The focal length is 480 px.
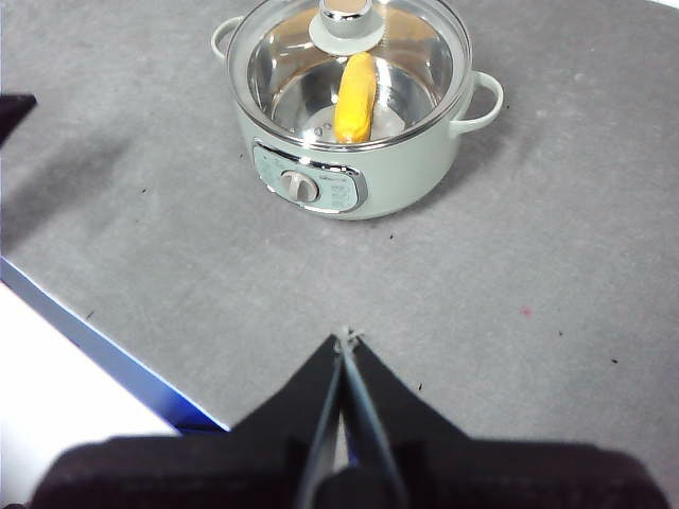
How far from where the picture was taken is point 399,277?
1.673ft

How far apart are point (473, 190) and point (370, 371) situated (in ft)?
1.577

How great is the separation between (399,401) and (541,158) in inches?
21.40

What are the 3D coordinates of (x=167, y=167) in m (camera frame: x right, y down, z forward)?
(-0.222, -0.106, 0.590)

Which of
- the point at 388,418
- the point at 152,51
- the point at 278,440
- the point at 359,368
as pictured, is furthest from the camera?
the point at 152,51

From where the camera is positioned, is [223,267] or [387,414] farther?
[223,267]

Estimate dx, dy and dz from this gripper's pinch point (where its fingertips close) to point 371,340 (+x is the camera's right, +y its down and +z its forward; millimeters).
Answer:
(24, 63, 346)

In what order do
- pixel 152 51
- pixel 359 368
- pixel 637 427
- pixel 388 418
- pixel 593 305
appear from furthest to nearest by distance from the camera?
pixel 152 51
pixel 593 305
pixel 637 427
pixel 359 368
pixel 388 418

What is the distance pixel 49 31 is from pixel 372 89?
53.6 cm

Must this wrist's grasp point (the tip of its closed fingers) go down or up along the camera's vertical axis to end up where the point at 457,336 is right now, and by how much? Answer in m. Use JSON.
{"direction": "down", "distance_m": 0.058}

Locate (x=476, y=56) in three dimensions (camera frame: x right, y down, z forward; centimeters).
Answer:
(17.4, -26.6, 64.9)

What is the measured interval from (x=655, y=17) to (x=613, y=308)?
0.458m

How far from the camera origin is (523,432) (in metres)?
0.435

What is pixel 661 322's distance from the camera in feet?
1.552

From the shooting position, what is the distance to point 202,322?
19.55 inches

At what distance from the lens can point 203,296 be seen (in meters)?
0.510

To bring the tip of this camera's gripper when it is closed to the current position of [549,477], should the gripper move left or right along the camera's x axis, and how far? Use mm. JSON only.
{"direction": "right", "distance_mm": 22}

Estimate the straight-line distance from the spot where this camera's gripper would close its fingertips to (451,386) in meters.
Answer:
0.352

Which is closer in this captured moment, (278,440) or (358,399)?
(278,440)

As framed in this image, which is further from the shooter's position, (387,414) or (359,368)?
(359,368)

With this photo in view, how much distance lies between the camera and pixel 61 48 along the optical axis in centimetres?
69.4

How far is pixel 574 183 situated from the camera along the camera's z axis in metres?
0.550

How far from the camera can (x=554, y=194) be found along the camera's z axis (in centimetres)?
54.6

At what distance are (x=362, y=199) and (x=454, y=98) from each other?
0.128m

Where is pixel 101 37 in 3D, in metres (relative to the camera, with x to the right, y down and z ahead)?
(-0.360, -0.315, 0.701)

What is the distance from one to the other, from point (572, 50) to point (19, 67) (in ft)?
2.525

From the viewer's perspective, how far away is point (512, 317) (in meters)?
0.483
